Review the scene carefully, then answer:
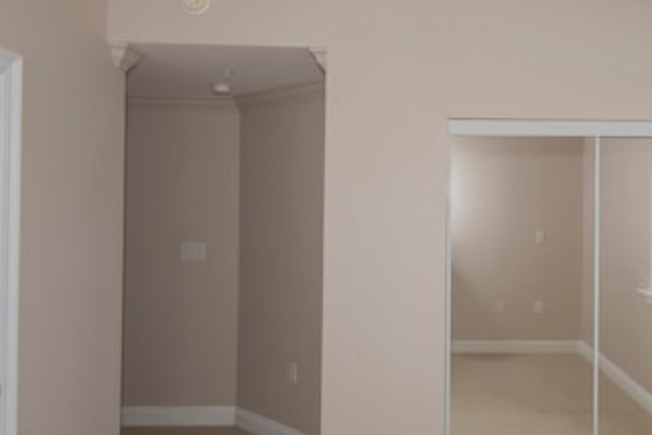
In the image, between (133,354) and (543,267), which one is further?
(133,354)

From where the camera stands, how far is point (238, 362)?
5.26 metres

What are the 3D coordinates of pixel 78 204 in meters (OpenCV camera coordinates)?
(-1.00, -0.06, 3.27)

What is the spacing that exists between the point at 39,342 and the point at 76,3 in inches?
53.9

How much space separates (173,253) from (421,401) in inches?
97.6

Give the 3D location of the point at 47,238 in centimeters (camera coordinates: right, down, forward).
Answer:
(-103, 8, 302)

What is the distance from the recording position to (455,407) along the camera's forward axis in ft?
11.3

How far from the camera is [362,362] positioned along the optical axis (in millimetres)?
3451

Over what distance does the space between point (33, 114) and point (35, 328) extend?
2.57ft

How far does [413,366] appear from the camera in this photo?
135 inches

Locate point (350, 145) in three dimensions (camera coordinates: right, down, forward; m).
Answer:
(0.12, -0.33, 3.43)

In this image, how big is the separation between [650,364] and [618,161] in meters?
0.99

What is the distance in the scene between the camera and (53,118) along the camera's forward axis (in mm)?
3055

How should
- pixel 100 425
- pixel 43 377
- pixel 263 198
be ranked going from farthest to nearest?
pixel 263 198
pixel 100 425
pixel 43 377

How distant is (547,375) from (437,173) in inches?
43.3

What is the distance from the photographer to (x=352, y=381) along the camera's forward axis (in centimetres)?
346

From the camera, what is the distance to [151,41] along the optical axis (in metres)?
3.52

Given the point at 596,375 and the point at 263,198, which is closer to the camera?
the point at 596,375

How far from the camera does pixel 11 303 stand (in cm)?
278

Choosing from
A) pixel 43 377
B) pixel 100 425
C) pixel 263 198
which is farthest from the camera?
pixel 263 198

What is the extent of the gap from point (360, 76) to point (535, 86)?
2.68ft

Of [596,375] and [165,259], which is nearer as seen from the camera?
[596,375]

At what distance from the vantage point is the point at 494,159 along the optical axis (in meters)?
3.41
